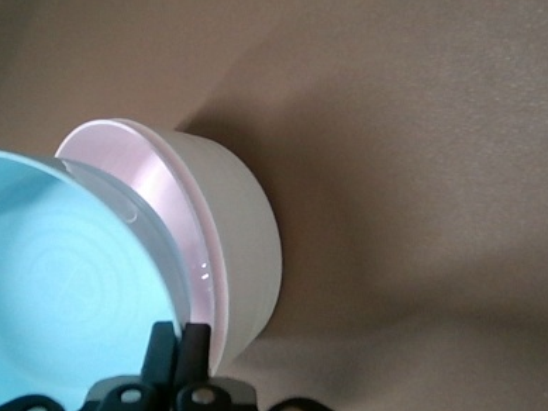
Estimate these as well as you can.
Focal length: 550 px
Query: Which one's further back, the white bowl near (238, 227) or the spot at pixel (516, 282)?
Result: the white bowl near (238, 227)
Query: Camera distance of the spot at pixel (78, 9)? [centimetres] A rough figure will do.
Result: 31 centimetres
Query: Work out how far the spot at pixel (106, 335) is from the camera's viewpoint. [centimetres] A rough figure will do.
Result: 20 centimetres
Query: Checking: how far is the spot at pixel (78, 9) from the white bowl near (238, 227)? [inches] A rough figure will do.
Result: 8 inches
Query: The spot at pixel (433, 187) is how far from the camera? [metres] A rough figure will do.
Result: 0.19 metres
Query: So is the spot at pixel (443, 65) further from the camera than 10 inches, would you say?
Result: no
